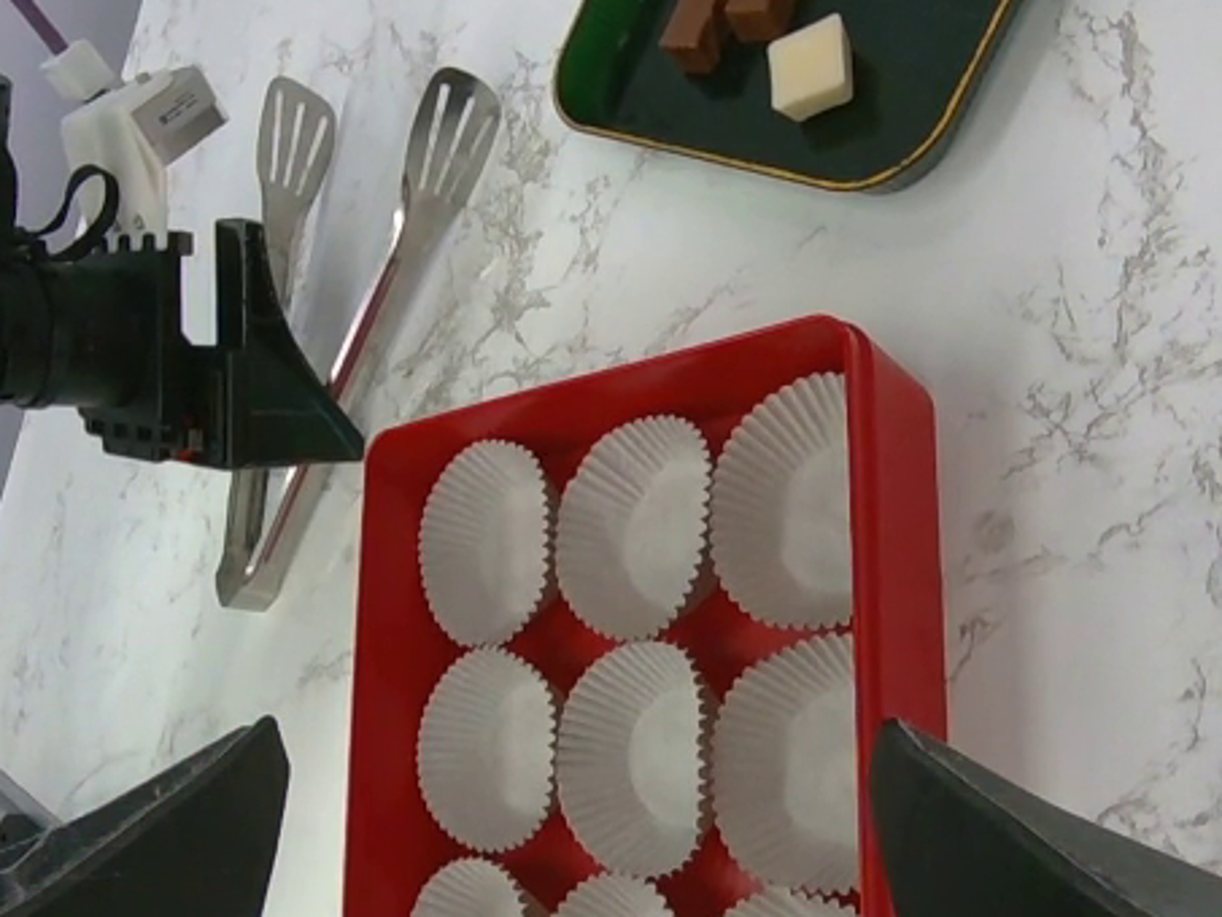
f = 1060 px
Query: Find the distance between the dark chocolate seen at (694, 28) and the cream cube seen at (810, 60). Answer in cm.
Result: 5.6 centimetres
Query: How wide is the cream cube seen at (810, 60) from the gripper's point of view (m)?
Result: Probably around 0.028 metres.
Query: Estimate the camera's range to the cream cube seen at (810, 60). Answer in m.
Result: Depth: 0.363 metres.
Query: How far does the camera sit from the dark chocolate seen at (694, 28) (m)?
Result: Around 0.394 metres.
